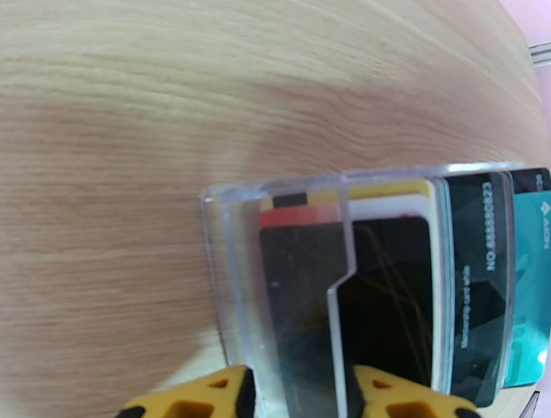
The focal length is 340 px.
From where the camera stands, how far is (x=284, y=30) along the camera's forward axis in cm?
12.5

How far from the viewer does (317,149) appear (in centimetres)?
13.1

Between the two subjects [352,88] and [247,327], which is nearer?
[247,327]

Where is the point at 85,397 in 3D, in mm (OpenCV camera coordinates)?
(-62, 59, 79)

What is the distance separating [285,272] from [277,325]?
0.066 ft

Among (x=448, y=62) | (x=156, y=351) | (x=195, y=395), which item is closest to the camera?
(x=195, y=395)

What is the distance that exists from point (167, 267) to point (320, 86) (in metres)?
0.09

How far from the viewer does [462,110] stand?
206 millimetres

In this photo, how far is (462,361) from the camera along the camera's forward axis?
0.09 meters

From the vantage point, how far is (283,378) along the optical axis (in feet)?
0.34

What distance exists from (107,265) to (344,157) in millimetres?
101

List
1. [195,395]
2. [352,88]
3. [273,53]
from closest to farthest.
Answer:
[195,395] < [273,53] < [352,88]

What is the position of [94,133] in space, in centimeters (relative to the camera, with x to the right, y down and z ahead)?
(-5.5, -2.3, 8.7)

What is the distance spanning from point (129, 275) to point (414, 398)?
0.281 ft

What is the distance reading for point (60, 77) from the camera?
0.261 feet

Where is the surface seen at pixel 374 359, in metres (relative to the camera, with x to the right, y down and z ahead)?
(0.028, 0.043, 0.085)

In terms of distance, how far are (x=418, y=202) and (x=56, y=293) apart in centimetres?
10.4

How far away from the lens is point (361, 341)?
0.09 metres

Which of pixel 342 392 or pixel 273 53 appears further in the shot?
pixel 273 53

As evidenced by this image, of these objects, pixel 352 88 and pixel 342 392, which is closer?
pixel 342 392

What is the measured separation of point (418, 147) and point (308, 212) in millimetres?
110

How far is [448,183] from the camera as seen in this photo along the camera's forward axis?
85mm

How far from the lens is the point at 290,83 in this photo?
0.12m
